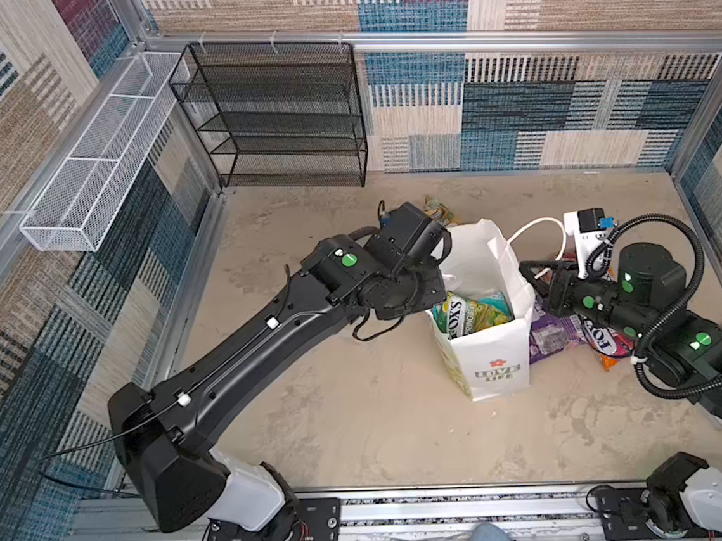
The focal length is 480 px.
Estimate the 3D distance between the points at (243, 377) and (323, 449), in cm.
46.3
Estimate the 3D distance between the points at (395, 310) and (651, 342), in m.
0.320
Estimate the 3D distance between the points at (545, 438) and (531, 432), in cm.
2.5
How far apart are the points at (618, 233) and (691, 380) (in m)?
0.192
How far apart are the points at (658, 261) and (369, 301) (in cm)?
32.9
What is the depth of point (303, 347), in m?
0.475
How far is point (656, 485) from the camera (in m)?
0.683
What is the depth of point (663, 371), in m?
0.536
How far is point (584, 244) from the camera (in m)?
0.647
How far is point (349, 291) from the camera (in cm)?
47.2
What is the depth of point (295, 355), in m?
0.473
